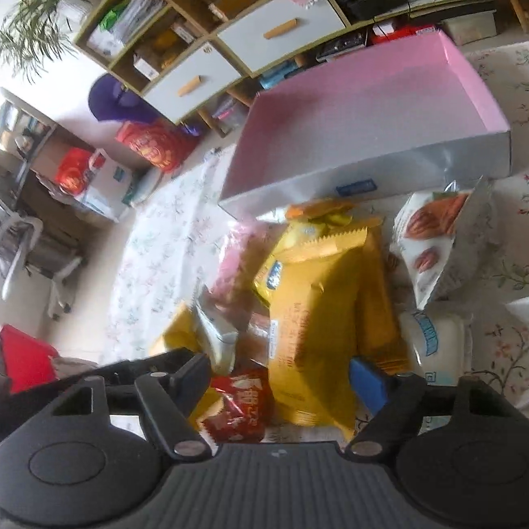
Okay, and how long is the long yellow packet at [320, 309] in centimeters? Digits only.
11.6
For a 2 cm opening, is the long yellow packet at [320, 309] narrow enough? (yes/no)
No
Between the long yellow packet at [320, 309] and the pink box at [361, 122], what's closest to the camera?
long yellow packet
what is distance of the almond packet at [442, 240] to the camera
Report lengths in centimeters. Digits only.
13.7
